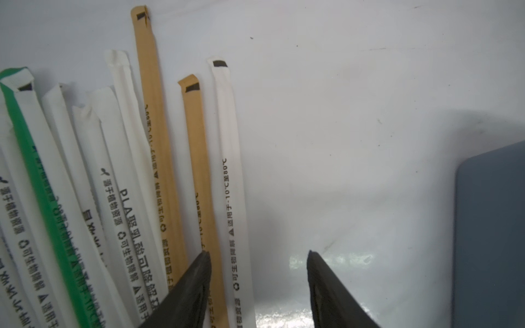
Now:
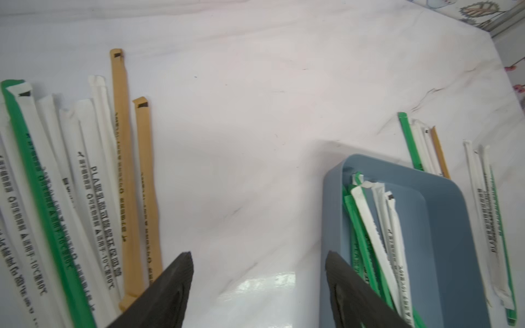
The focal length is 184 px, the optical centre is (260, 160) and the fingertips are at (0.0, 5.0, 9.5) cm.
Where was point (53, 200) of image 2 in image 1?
[73, 246]
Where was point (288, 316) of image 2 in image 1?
out of view
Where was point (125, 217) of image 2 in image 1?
[172, 269]
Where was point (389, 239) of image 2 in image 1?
out of view
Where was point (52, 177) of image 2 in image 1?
[68, 211]
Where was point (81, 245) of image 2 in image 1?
[114, 312]
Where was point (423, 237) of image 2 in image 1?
out of view
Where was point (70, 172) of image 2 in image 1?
[94, 199]
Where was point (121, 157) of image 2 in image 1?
[159, 174]
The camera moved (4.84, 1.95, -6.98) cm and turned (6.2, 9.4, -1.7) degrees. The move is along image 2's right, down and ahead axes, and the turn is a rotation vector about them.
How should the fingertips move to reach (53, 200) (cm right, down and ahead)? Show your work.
In image 1: (73, 246)
Lens distortion: small
With the camera's turn undone = (73, 246) rotated by (-6.2, -9.4, 1.7) degrees = (-23, 288)
Shift in y = 288 - 200 = 88 px
Pixels from centre = 288 - 160 = 128 px
Depth = (focal length × move down - pixels from centre × move ahead) / shift = (184 × 1.95 - 128 × (-6.98)) / 88 = (358.8 - (-893.44)) / 88 = 1252.24 / 88 = 14.2 cm
Right of the camera ≈ -16.0 cm
Down from the camera ≈ 2.9 cm
From the fingertips = (right, down, depth) - fingertips = (-16.0, 2.9, 14.2) - (0.0, 5.0, 9.5) = (-16.0, -2.1, 4.7) cm
Between the fingers? no
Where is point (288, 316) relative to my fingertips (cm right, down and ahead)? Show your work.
In image 1: out of view, so can't triangulate
Estimated depth ≈ 17.7 cm
Right of the camera ≈ 2.7 cm
Down from the camera ≈ 14.1 cm
From the fingertips = (right, down, depth) - fingertips = (2.7, 14.1, 17.7) - (0.0, 5.0, 9.5) = (2.7, 9.1, 8.2) cm
Between the fingers? no
